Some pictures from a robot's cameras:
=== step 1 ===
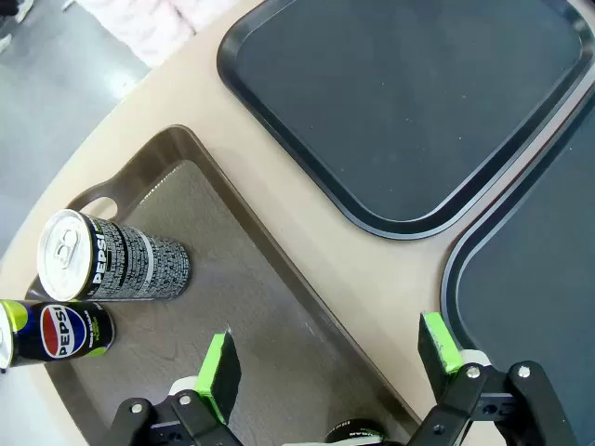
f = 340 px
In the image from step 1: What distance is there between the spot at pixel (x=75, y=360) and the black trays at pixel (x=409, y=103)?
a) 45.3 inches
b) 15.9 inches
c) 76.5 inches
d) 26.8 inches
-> b
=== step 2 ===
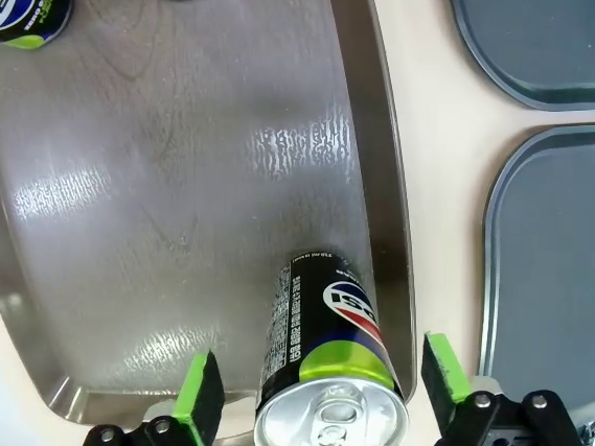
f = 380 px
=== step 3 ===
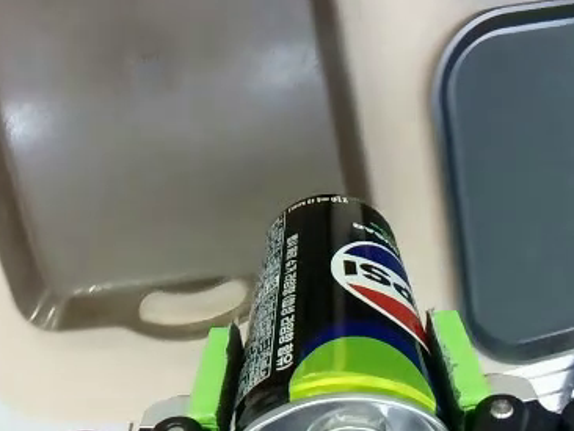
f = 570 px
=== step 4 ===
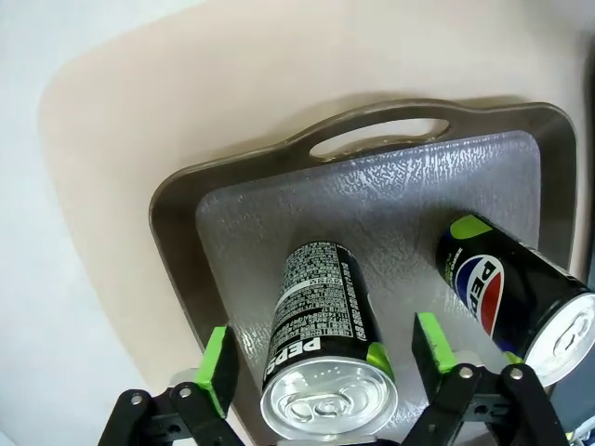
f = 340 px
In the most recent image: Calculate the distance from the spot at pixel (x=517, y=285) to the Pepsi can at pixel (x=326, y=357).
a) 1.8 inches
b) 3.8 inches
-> b
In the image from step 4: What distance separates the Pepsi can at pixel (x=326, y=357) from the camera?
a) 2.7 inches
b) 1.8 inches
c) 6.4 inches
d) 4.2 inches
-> d
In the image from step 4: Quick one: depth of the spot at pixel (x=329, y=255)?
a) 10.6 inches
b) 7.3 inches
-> b
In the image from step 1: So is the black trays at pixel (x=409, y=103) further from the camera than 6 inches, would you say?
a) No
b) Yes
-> b
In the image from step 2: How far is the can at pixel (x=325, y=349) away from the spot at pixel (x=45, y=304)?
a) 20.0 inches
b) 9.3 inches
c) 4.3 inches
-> b
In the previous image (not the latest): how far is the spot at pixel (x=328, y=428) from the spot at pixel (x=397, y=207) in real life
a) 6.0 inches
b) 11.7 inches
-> b
